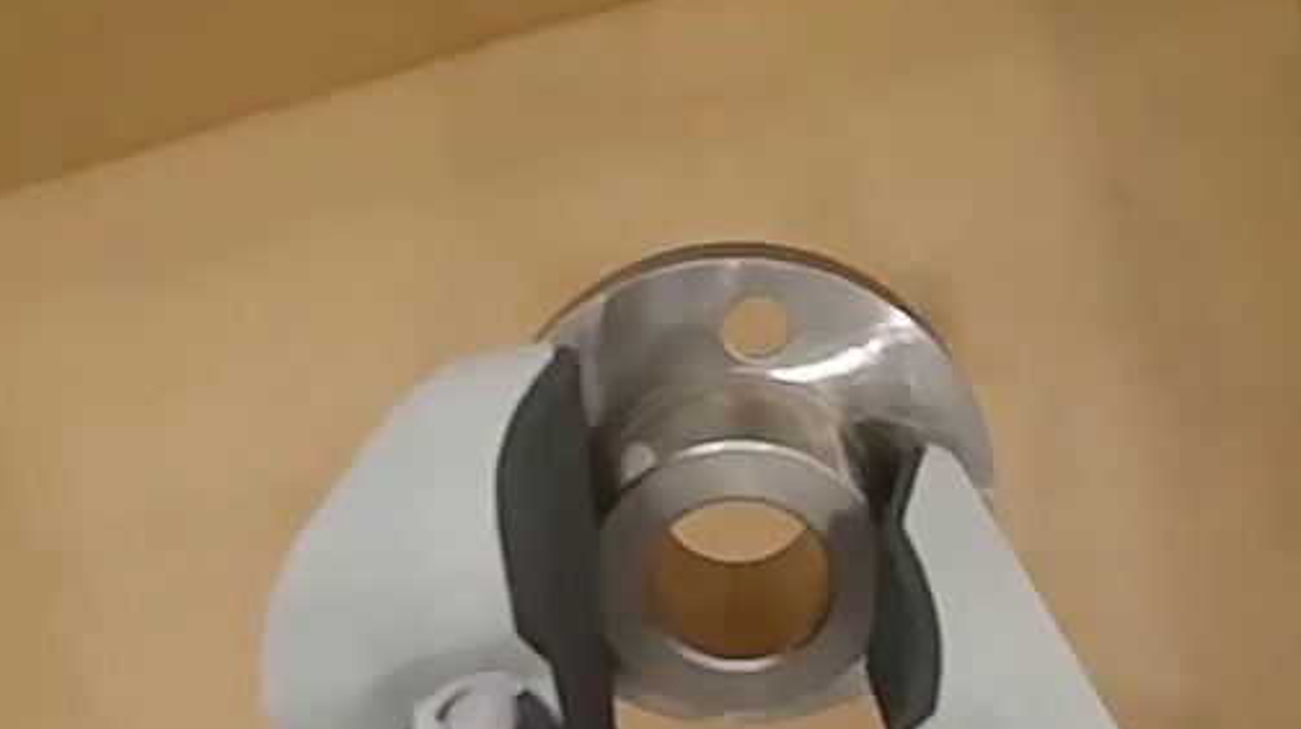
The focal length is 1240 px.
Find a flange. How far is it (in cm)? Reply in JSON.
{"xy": [759, 396], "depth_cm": 12.5}
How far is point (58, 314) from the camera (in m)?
0.23
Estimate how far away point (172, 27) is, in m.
0.19
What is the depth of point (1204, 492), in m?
0.20
